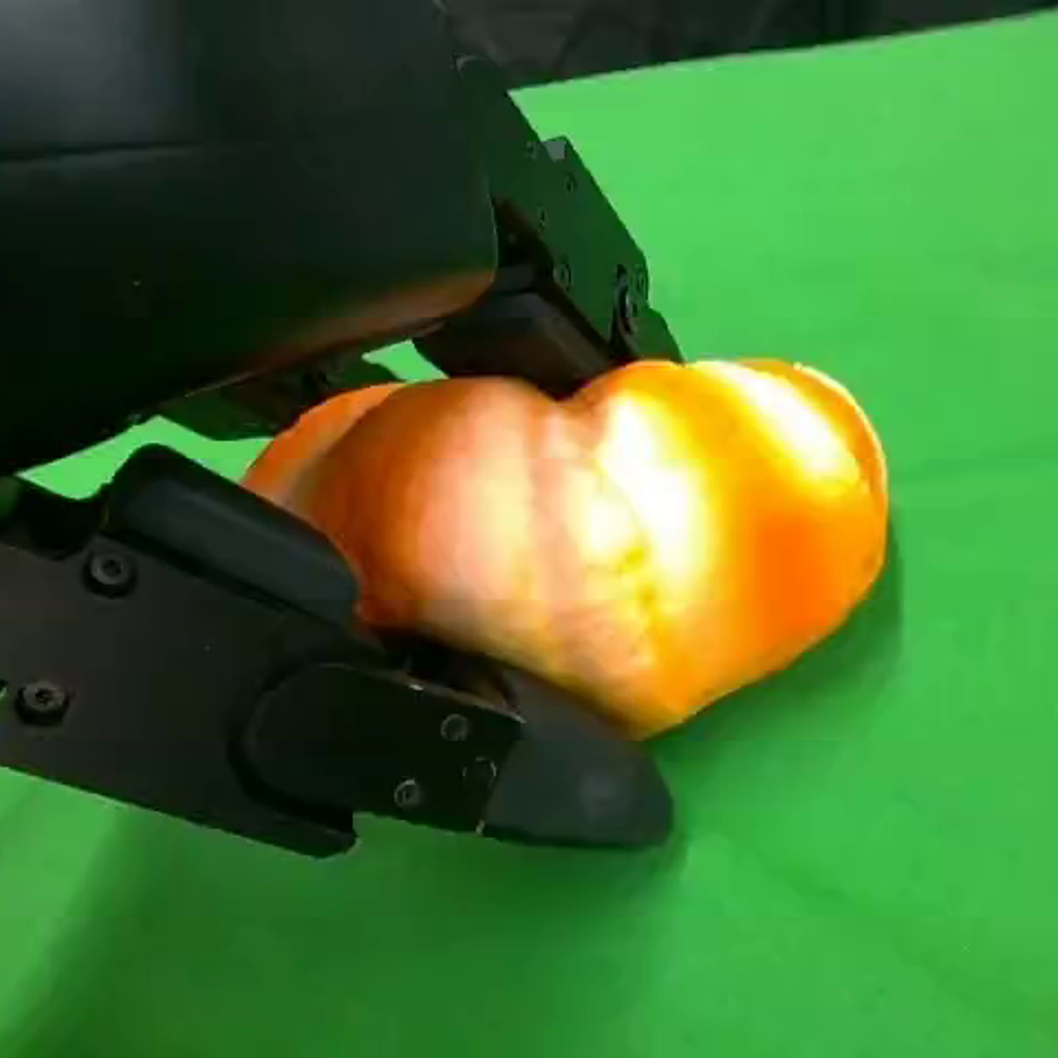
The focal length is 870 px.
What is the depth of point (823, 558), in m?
0.124
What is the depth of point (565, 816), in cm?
10.4
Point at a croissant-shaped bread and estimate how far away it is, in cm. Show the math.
Pixel: (627, 538)
Opposite edges: (561, 401), (591, 700)
Apparent size = sqrt((591 - 561)**2 + (700 - 401)**2) = 301 px
Real size ~ 4.0 cm
Depth = focal length * real size / apparent size = 870 * 4.0 / 301 = 11.6 cm
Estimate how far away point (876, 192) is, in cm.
26.9
